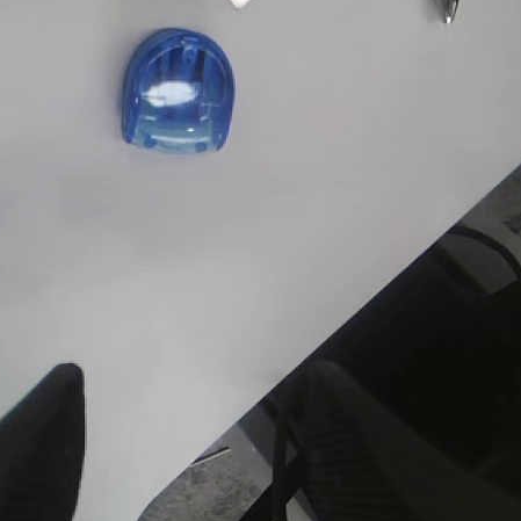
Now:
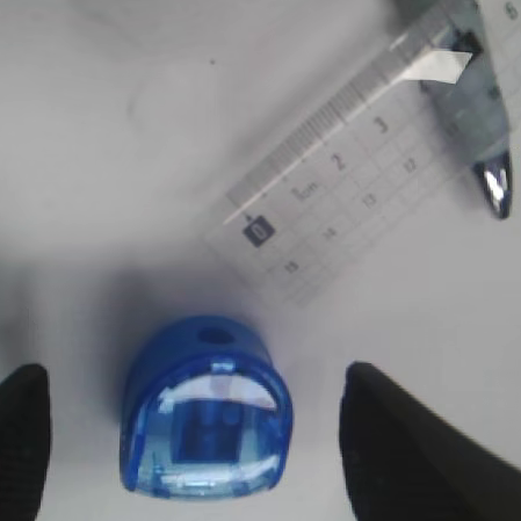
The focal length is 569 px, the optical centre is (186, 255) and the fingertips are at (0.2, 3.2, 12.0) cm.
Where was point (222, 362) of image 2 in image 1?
[190, 40]
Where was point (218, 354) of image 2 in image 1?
[187, 35]
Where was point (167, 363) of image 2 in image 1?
[153, 46]
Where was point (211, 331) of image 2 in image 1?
[180, 30]
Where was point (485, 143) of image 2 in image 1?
out of view
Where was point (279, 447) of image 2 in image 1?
[224, 116]
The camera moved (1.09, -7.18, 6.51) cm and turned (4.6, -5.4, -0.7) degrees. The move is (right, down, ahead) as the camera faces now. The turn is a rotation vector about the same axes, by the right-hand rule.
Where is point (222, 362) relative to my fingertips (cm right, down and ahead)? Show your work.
In image 1: (190, 40)
Lens distortion: small
Without the rotation = (190, 40) rotated by (-4.6, 5.4, 0.7) degrees = (245, 90)
Disparity in y = 90 - 362 = -272 px
Pixels from centre = 90 - 255 = -165 px
Depth = (focal length · move down - pixels from centre · move ahead) / disparity = (569 · (-7.18) - (-165) · 6.51) / (-272) = (-4085.42 - (-1074.15)) / (-272) = -3011.27 / (-272) = 11.1 cm
Right of the camera = (x - centre x) · depth / focal length = (222 - 186) · 11.1 / 569 = 0.7 cm
Down from the camera = (y - centre y) · depth / focal length = (362 - 255) · 11.1 / 569 = 2.1 cm
From the fingertips = (right, down, depth) - fingertips = (0.7, 2.1, 11.1) - (0.2, 3.2, 12.0) = (0.5, -1.1, -0.9) cm
Would closing now pinch that exact spot? maybe
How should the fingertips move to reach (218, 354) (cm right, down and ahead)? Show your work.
In image 1: (187, 35)
Lens distortion: small
Without the rotation = (187, 35) rotated by (-4.6, 5.4, 0.7) degrees = (242, 86)
Disparity in y = 86 - 354 = -268 px
Pixels from centre = 86 - 255 = -169 px
Depth = (focal length · move down - pixels from centre · move ahead) / disparity = (569 · (-7.18) - (-169) · 6.51) / (-268) = (-4085.42 - (-1100.19)) / (-268) = -2985.23 / (-268) = 11.1 cm
Right of the camera = (x - centre x) · depth / focal length = (218 - 186) · 11.1 / 569 = 0.6 cm
Down from the camera = (y - centre y) · depth / focal length = (354 - 255) · 11.1 / 569 = 1.9 cm
From the fingertips = (right, down, depth) - fingertips = (0.6, 1.9, 11.1) - (0.2, 3.2, 12.0) = (0.4, -1.3, -0.9) cm
Would closing now pinch that exact spot? maybe
